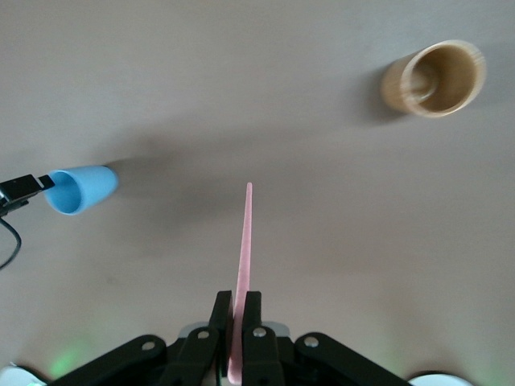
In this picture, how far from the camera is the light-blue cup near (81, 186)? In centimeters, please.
49.8 cm

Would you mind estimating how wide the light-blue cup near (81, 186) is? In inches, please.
2.9 in

